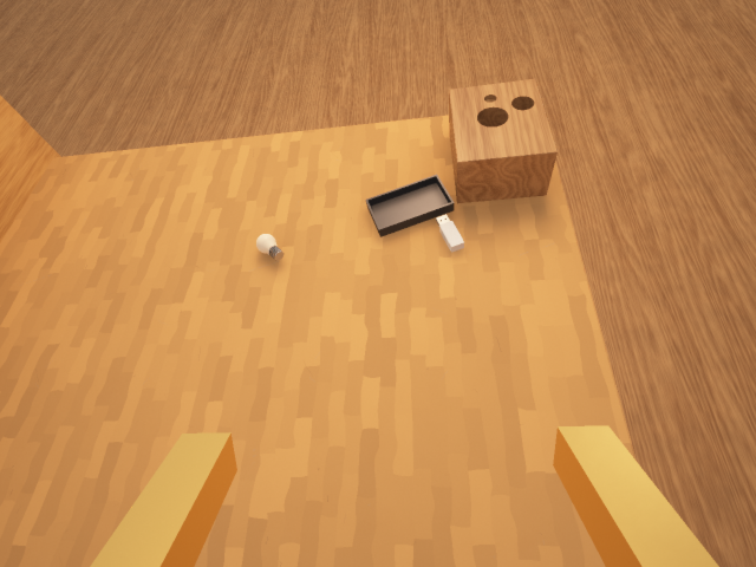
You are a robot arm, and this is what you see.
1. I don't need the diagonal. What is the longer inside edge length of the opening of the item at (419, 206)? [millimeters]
80
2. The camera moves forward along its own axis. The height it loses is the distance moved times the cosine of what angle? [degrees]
33
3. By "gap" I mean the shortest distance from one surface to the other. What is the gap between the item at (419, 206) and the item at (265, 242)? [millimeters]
101
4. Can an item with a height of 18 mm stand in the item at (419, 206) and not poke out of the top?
no
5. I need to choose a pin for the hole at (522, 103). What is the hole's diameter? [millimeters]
23
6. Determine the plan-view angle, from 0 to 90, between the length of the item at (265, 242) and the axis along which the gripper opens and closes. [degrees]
48
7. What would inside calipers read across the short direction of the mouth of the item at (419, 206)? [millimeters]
43
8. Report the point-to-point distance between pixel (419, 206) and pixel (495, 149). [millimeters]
97
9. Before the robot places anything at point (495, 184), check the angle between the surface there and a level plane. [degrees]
90
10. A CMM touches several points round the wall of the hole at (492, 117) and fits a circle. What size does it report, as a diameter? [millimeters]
32
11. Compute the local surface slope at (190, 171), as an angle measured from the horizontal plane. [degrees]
0
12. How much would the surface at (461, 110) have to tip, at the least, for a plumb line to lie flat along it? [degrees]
90
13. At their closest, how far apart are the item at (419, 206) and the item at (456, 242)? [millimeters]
6
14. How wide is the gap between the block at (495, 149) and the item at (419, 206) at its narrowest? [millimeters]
7
